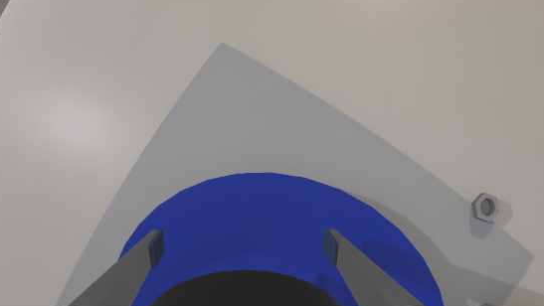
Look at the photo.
[INFO] range to the surface at (506, 246): 157 millimeters.
[INFO] shallower of the surface at (87, 7) and the nut seen at (491, 209): The nut seen at (491, 209).
[INFO] front-most of the surface at (17, 62), the surface at (431, 181): The surface at (431, 181).
[INFO] the surface at (326, 3) distance from lens: 224 millimeters.
